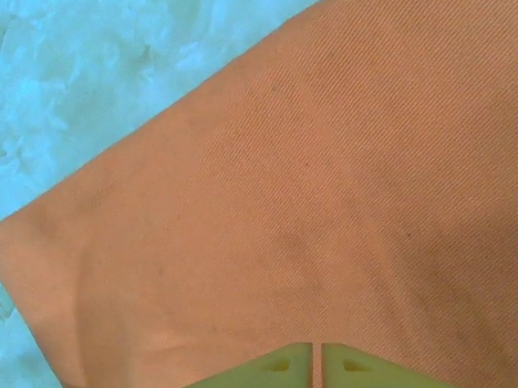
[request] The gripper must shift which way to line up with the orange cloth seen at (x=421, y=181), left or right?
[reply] right
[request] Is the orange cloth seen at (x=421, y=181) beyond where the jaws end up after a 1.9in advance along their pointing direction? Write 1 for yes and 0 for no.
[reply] 1
